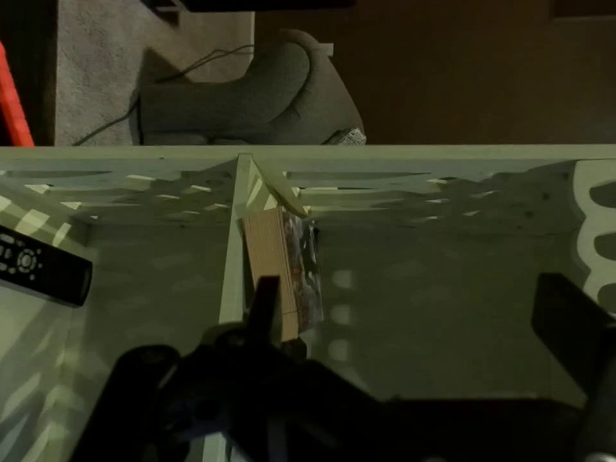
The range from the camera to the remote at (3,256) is 50 centimeters.
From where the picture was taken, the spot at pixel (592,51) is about 232 centimeters away.
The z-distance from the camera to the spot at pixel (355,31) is 261 centimeters.
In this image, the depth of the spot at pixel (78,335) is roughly 64 centimeters.
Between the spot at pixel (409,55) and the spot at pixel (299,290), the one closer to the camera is the spot at pixel (299,290).
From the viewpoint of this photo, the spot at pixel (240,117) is 153 centimeters away.
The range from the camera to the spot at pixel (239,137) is 156 centimeters.
